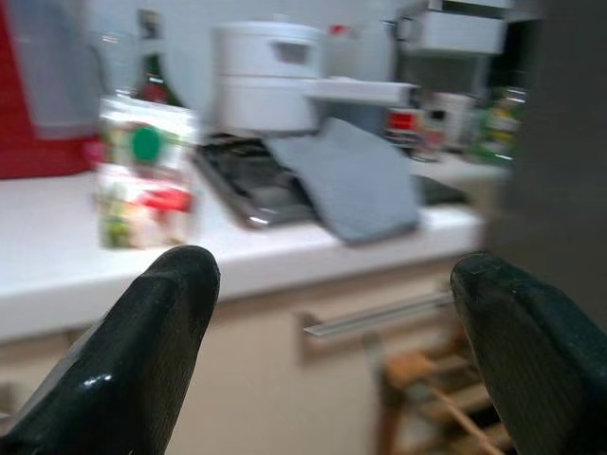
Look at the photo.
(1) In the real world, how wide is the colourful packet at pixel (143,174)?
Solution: It's about 2.7 inches across.
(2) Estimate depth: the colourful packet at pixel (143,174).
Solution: 12.3 inches or so.
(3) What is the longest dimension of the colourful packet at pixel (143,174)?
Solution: Approximately 4.8 inches.
